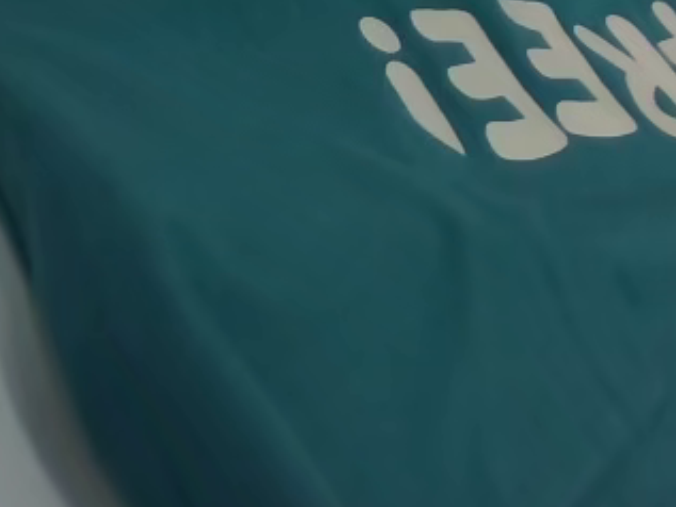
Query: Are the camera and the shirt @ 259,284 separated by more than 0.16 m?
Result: yes
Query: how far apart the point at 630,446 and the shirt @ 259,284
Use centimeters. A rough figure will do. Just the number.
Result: 10
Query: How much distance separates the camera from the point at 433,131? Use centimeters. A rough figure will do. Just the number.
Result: 34
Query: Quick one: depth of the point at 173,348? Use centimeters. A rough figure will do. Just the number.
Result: 23
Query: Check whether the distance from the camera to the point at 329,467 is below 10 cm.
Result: no
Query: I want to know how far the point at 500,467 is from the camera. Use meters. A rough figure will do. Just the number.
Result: 0.28
